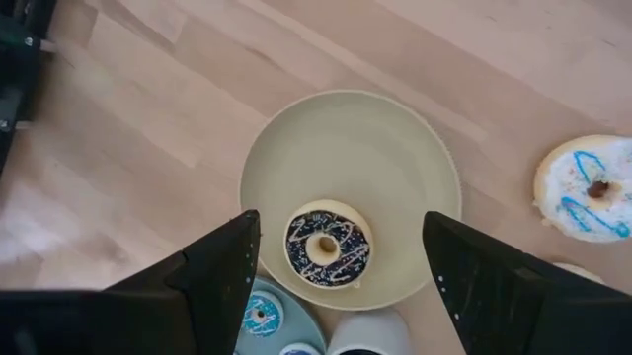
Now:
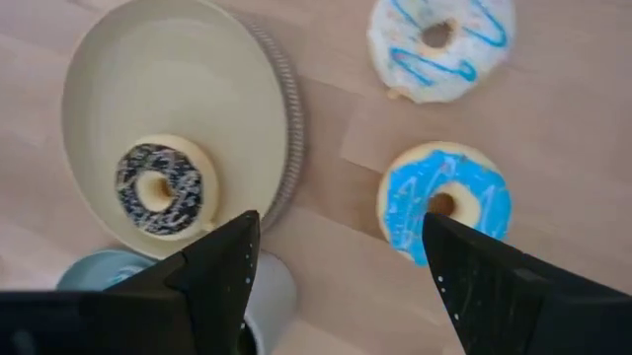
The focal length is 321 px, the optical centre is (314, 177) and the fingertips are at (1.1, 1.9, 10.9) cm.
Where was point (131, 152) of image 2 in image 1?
[310, 214]
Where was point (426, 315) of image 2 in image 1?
out of view
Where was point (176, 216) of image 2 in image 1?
[338, 274]
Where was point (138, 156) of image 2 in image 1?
[318, 220]
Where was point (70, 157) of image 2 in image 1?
[241, 197]
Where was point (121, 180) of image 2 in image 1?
[294, 234]
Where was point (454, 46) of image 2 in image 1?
[615, 207]
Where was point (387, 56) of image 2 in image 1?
[559, 201]
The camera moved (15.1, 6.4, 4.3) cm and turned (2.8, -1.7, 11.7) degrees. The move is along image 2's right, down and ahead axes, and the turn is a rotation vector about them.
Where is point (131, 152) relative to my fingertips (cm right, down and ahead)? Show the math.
Same point in image 1: (310, 214)
Lens distortion: small
Corrected for the turn = (310, 214) rotated by (-2.8, 1.7, -11.7) degrees = (329, 229)
Parallax in x = 329 − 131 = 198 px
Pixels from centre = 329 − 314 = 15 px
Depth = (focal length × move right − pixels from centre × move ahead) / parallax = (321 × 15.1 − 15 × 4.3) / 198 = (4847.1 − 64.5) / 198 = 4782.6 / 198 = 24.2 cm
Right of the camera = (x − centre x) × depth / focal length = (131 − 314) × 24.2 / 321 = -13.8 cm
Down from the camera = (y − centre y) × depth / focal length = (152 − 177) × 24.2 / 321 = -1.9 cm
Offset = (right, down, depth) − fingertips = (-13.8, -1.9, 24.2) − (1.1, 1.9, 10.9) = (-14.9, -3.8, 13.3) cm
Between the fingers? no
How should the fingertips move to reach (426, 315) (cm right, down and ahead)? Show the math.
Same point in image 1: out of view, so can't triangulate
Depth ≈ 23.8 cm
Right of the camera = (x − centre x) × depth / focal length = (426 − 314) × 23.8 / 321 = 8.3 cm
Down from the camera = (y − centre y) × depth / focal length = (315 − 177) × 23.8 / 321 = 10.2 cm
Offset = (right, down, depth) − fingertips = (8.3, 10.2, 23.8) − (1.1, 1.9, 10.9) = (7.2, 8.3, 12.9) cm
Between the fingers? no
